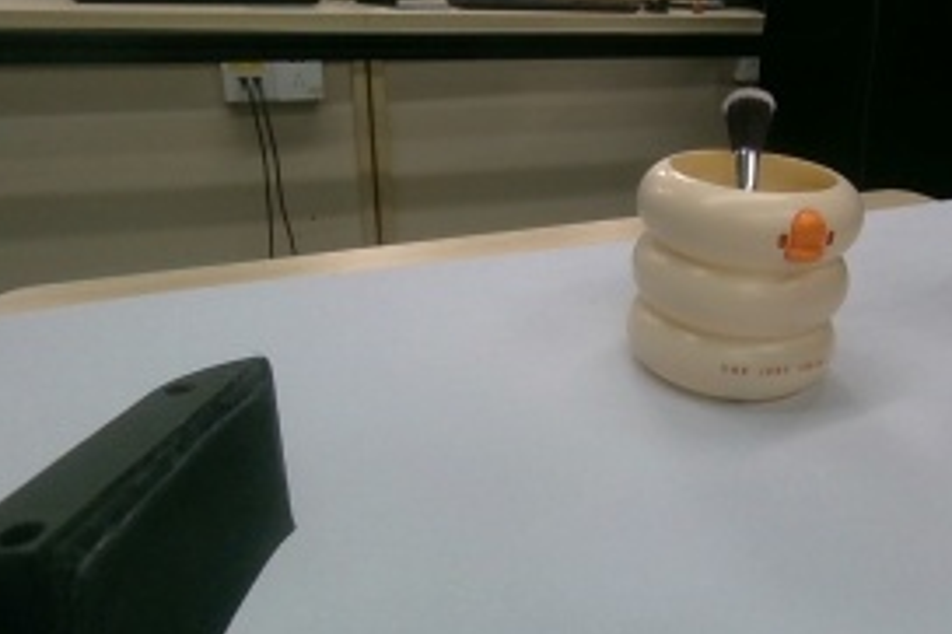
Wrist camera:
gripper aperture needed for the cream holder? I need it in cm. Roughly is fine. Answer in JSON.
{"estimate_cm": 9}
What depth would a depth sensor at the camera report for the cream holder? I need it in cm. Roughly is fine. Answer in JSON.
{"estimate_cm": 32}
